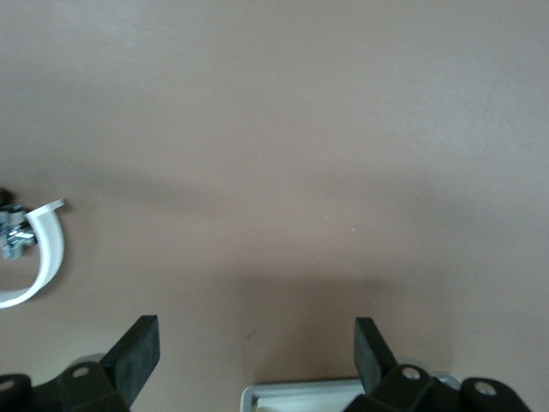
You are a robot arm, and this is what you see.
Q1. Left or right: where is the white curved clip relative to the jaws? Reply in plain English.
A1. My answer: left.

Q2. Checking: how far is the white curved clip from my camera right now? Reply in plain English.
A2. 351 mm.

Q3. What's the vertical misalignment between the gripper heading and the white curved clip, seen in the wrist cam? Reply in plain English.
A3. Approximately 35 mm up.

